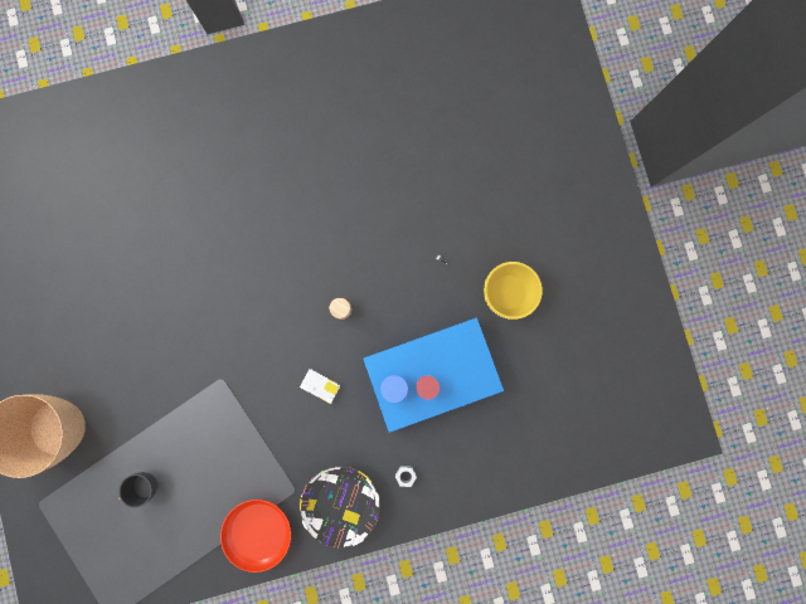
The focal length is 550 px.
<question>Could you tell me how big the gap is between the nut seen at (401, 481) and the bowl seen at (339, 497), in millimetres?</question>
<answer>40</answer>
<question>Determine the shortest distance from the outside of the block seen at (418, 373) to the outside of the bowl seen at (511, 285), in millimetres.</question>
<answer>30</answer>
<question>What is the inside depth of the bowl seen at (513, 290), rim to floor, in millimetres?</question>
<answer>37</answer>
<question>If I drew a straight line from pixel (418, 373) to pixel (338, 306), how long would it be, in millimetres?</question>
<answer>181</answer>
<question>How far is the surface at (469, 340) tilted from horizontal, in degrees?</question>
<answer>0</answer>
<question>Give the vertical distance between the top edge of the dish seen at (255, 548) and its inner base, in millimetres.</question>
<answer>20</answer>
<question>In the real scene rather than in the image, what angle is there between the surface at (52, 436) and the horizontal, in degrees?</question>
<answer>0</answer>
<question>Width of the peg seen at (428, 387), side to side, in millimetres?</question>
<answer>38</answer>
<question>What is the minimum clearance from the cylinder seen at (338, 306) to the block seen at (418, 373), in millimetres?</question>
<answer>79</answer>
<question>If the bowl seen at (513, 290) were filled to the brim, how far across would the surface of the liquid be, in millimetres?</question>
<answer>92</answer>
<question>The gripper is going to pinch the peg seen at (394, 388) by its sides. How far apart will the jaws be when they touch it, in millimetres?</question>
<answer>45</answer>
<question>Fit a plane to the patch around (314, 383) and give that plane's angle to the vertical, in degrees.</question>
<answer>90</answer>
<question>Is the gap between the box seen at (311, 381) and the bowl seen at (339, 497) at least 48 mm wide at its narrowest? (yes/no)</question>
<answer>yes</answer>
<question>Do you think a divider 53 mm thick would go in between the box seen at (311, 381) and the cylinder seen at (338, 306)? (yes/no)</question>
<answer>yes</answer>
